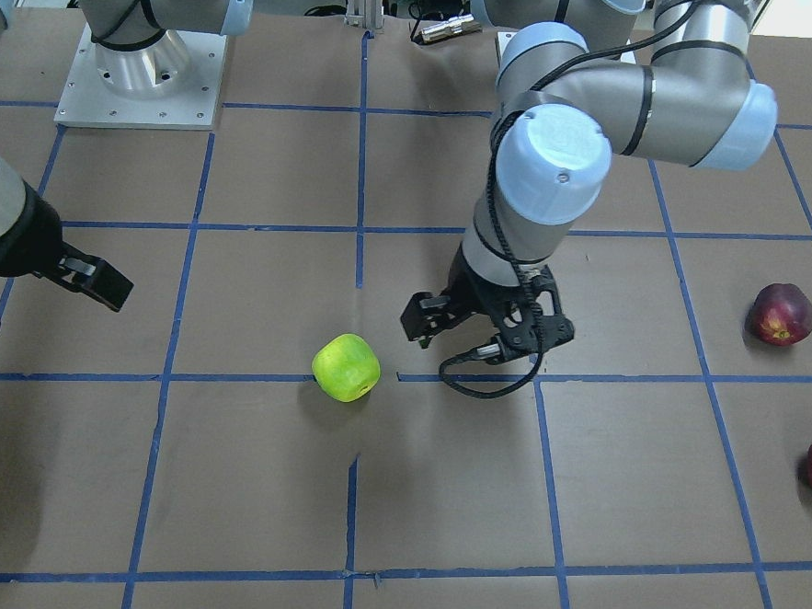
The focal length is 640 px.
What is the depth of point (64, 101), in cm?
106.2
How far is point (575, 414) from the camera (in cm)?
84.1
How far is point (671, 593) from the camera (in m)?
0.740
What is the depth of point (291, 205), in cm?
98.8
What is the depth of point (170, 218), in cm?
96.4
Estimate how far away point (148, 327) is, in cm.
87.4
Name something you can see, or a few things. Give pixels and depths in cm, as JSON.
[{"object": "silver metal cylinder", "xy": [454, 25], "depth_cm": 118.6}]
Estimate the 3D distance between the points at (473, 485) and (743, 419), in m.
0.378
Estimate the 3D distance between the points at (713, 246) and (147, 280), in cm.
84.4
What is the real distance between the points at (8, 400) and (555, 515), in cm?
70.1
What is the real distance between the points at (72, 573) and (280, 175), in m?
0.607
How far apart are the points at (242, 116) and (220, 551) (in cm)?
67.7
